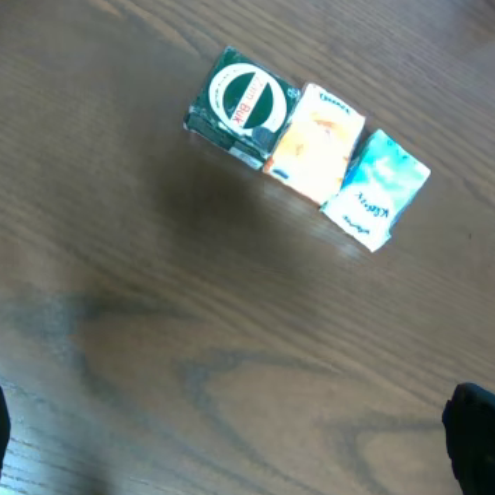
Prompt: sideways move needed to align with the green packet at (242, 105)? I need it in inches.
Response: right by 0.5 in

Prompt: Would moving the gripper 6 in in its pointing direction leave it still before the green packet at (242, 105)?
Response: yes

